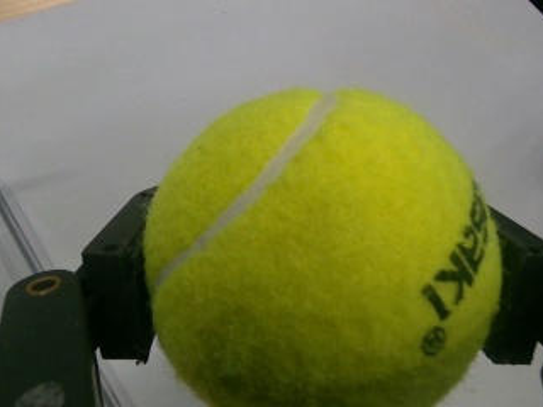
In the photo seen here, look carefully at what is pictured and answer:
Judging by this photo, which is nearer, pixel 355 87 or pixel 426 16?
pixel 355 87

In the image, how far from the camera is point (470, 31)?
388 millimetres

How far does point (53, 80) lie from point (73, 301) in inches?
9.02

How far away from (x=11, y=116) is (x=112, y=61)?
0.075 meters

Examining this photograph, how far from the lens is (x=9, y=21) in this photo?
0.805 feet

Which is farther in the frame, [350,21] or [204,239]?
[350,21]

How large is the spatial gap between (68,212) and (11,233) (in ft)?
0.100

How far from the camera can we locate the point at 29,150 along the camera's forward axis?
8.58 inches

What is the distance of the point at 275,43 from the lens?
0.997ft

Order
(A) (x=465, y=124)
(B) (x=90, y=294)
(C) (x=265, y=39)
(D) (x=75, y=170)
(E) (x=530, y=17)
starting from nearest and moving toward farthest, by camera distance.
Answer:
(B) (x=90, y=294) < (D) (x=75, y=170) < (C) (x=265, y=39) < (A) (x=465, y=124) < (E) (x=530, y=17)

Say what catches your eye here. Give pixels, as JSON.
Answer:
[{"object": "ball", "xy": [321, 255]}]

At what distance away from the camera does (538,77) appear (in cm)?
39.2

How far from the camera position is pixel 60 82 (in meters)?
0.239

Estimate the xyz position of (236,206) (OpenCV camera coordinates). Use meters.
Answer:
(-0.004, 0.000, 0.042)

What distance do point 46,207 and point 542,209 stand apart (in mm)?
382

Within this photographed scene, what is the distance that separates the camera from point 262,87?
28.3 cm

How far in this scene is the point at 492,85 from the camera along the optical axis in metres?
0.366

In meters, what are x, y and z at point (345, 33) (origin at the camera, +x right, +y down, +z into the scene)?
(0.066, -0.154, 0.333)
